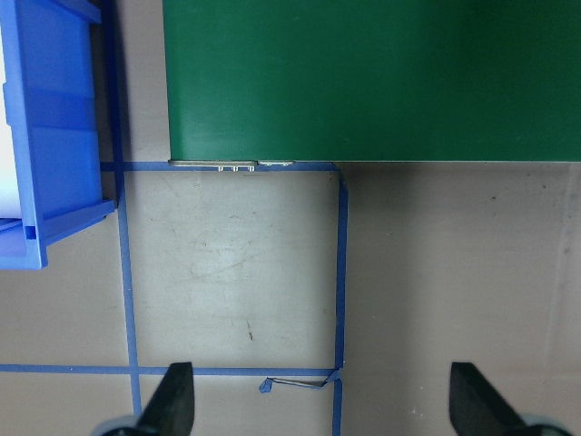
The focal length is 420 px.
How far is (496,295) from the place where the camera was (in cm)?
47.0

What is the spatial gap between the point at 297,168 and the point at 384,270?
148 millimetres

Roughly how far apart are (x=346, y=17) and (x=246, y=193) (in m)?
0.197

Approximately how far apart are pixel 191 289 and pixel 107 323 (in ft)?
0.351

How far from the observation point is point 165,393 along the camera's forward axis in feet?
0.400

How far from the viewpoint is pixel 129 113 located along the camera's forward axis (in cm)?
43.7

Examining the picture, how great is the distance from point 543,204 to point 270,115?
308 millimetres

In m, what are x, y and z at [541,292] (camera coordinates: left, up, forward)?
(-0.277, -0.082, 0.468)

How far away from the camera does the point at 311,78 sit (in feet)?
1.187

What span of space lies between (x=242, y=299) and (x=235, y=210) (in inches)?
4.02

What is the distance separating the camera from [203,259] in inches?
18.39

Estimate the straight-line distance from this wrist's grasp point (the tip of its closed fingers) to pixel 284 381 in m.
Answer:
0.359

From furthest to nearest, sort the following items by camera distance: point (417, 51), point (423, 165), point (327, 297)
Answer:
point (327, 297), point (423, 165), point (417, 51)

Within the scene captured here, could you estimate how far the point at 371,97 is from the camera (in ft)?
1.194

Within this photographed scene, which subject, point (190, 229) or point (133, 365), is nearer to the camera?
point (190, 229)

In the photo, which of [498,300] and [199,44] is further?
[498,300]

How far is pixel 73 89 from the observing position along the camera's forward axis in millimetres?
390

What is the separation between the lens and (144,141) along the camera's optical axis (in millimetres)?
443

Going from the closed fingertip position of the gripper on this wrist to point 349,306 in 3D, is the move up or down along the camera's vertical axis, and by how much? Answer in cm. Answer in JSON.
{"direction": "down", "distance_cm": 4.0}

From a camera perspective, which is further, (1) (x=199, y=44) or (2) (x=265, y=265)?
(2) (x=265, y=265)

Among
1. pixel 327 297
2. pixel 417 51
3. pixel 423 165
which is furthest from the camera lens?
pixel 327 297

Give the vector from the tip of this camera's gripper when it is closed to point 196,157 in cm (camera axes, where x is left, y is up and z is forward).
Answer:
(9.8, 11.3, 21.4)

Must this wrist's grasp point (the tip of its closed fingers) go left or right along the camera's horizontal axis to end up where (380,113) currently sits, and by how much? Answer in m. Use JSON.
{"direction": "right", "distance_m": 0.064}

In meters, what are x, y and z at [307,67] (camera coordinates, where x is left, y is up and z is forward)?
(-0.012, 0.130, 0.360)

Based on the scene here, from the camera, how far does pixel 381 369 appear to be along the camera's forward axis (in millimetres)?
489

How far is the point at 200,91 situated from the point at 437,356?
0.384 metres

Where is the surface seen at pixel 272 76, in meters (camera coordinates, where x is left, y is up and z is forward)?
(0.017, 0.123, 0.362)
